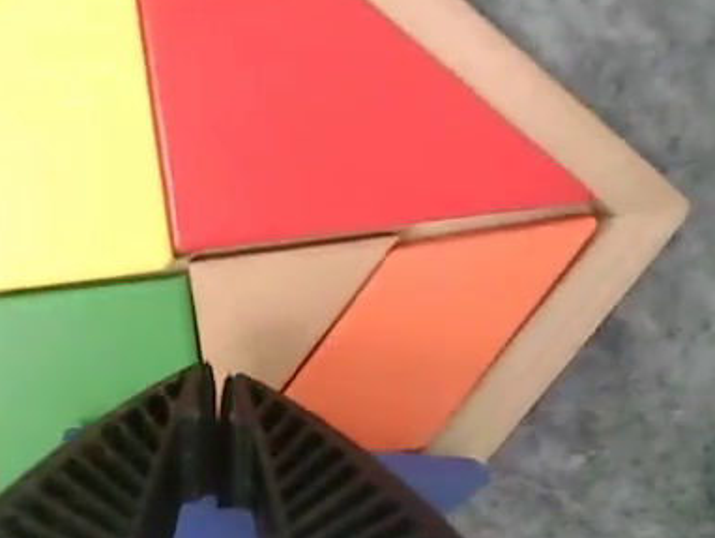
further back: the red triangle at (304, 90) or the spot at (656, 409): spot at (656, 409)
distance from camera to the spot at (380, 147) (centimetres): 13.7
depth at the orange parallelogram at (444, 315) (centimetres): 14.4
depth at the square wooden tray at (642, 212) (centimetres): 14.7
